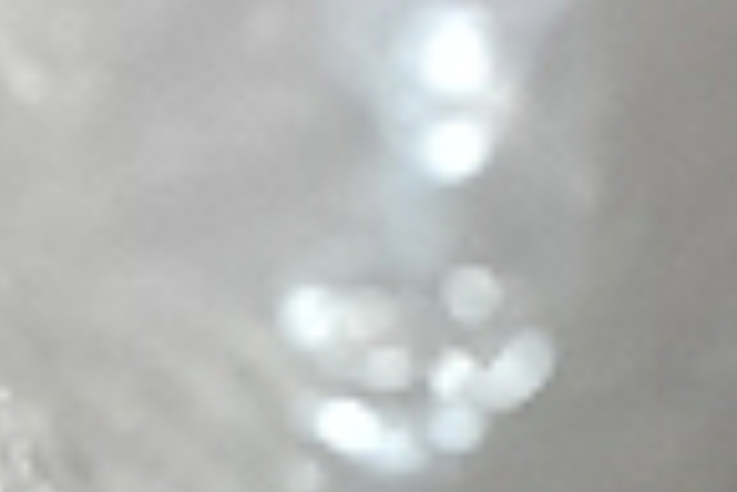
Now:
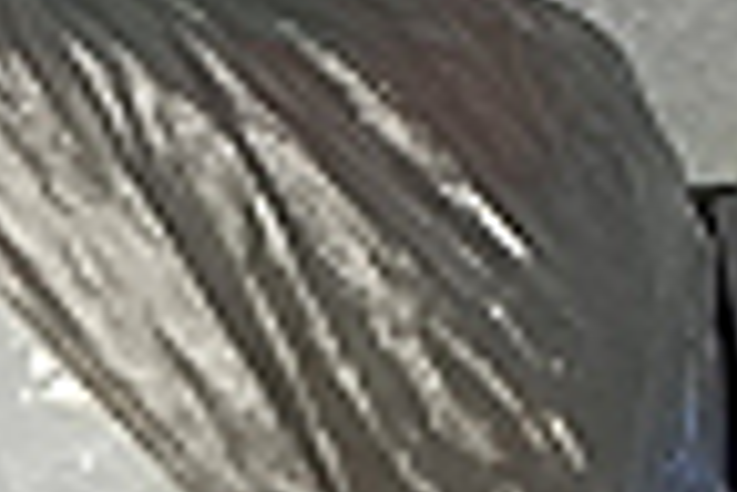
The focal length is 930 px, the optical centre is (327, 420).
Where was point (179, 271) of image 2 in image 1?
out of view
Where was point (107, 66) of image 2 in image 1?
out of view
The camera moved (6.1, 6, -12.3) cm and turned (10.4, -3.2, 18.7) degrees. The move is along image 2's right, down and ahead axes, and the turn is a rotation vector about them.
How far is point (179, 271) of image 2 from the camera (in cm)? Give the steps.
Same point in image 1: out of view, so can't triangulate
Depth by eye ≈ 13.1 cm
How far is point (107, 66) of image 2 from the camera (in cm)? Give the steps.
Same point in image 1: out of view, so can't triangulate
Depth by eye ≈ 13.9 cm
